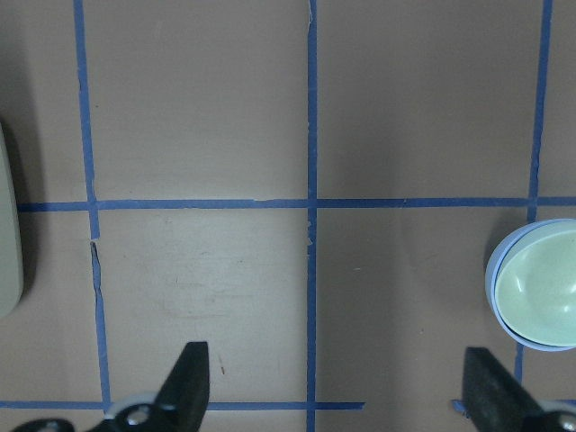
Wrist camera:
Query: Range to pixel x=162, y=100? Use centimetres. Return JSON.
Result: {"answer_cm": 44.7}
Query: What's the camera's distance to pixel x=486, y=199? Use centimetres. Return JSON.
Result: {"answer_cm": 46.0}
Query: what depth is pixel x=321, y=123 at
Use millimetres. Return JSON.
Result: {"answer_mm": 449}
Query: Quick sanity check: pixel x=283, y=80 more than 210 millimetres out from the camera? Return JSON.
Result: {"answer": true}
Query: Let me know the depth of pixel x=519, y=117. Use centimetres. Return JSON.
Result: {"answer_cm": 44.6}
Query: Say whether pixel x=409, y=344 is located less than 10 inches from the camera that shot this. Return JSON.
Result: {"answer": false}
